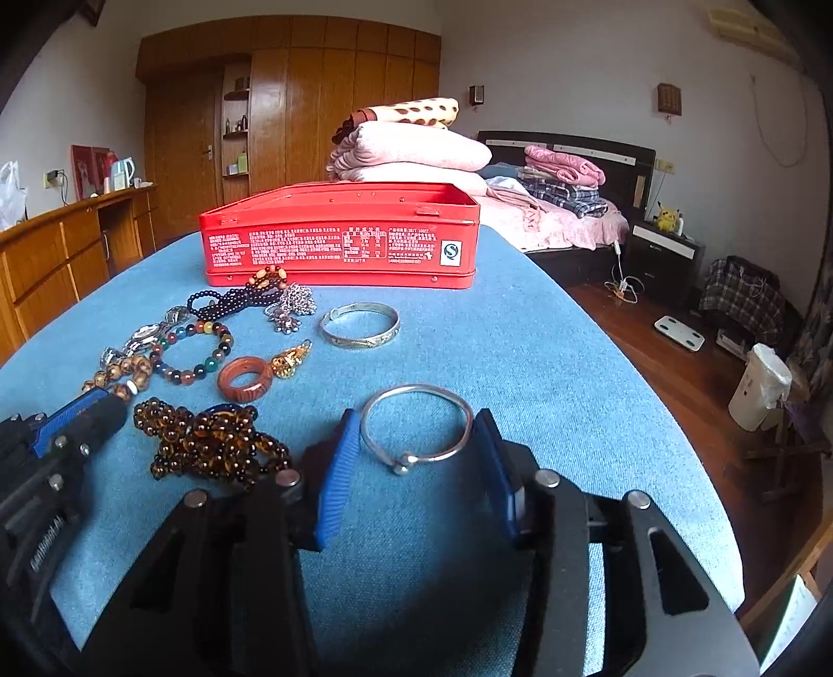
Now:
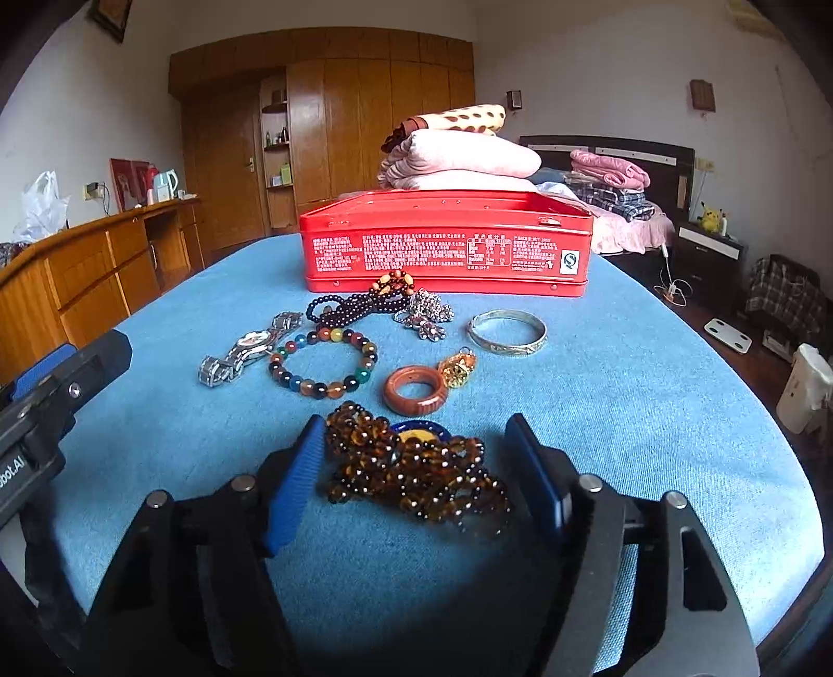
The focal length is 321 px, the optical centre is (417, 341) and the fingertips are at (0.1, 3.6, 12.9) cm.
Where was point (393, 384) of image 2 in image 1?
[226, 373]
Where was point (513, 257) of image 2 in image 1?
[388, 249]
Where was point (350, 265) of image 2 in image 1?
[240, 260]
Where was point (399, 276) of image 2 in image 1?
[274, 270]
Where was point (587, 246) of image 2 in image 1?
[471, 237]
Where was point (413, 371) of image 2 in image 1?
[246, 362]
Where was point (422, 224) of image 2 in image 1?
[302, 219]
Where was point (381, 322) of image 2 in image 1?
[253, 315]
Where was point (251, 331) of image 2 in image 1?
[145, 325]
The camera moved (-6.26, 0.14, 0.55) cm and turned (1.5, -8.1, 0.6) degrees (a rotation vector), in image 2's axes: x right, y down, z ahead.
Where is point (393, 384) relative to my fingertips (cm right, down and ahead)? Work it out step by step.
Match in image 1: (226, 373)
Lens distortion: too large to triangulate
Depth: about 14.2 cm
Right of the camera = (x - centre x) * depth / focal length = (393 - 417) * 14.2 / 321 = -1.1 cm
Down from the camera = (y - centre y) * depth / focal length = (384 - 341) * 14.2 / 321 = 1.9 cm
Offset = (right, down, depth) - fingertips = (-1.1, 1.9, 14.2) - (0.1, 3.6, 12.9) = (-1.2, -1.7, 1.3) cm
Between the fingers? no
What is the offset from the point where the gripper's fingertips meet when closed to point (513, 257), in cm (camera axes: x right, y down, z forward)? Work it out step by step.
Match in image 1: (388, 249)
Lens distortion: too large to triangulate
Depth: about 23.3 cm
Right of the camera: about 7.4 cm
Down from the camera: about -6.5 cm
Offset = (right, down, depth) - fingertips = (7.4, -6.5, 23.3) - (0.1, 3.6, 12.9) = (7.3, -10.1, 10.4) cm
Between the fingers? no
